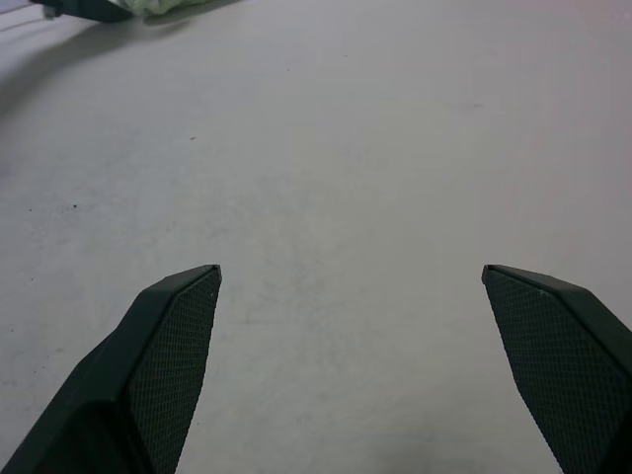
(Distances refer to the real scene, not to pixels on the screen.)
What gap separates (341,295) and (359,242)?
0.04m

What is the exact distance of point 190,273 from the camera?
0.298ft

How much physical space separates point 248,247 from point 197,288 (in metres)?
0.13

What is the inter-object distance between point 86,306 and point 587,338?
214 mm

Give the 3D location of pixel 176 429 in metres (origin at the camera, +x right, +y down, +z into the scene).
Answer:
(-0.025, 0.035, 0.071)

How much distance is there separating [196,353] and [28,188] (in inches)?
10.25

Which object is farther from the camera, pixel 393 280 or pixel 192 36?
pixel 192 36

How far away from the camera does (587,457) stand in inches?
2.55

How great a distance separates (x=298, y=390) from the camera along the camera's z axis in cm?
15.9

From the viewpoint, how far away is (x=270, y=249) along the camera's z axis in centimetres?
21.1

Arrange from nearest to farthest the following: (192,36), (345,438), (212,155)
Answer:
(345,438), (212,155), (192,36)

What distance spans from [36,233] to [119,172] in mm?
65

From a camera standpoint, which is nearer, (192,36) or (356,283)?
(356,283)

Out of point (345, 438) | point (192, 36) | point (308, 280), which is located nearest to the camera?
point (345, 438)

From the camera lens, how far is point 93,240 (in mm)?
231

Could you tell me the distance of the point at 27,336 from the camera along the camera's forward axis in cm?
19.4

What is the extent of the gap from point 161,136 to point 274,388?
216 millimetres

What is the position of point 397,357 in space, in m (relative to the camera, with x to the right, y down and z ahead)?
(0.035, 0.050, 0.161)

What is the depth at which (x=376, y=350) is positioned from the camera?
0.545 feet

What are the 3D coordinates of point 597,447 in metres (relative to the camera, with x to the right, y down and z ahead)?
(0.046, 0.034, 0.062)

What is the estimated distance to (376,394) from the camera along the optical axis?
15.2cm

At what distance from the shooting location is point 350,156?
0.841ft

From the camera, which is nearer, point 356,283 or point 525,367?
point 525,367
